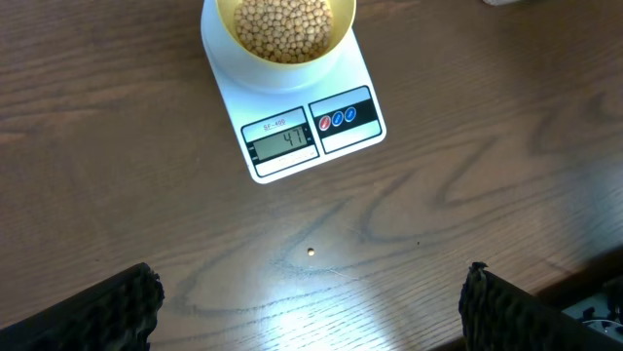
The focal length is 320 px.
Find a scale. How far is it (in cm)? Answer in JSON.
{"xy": [306, 116], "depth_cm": 32.9}
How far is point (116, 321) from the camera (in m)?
0.076
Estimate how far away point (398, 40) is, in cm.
36.6
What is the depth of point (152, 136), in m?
0.329
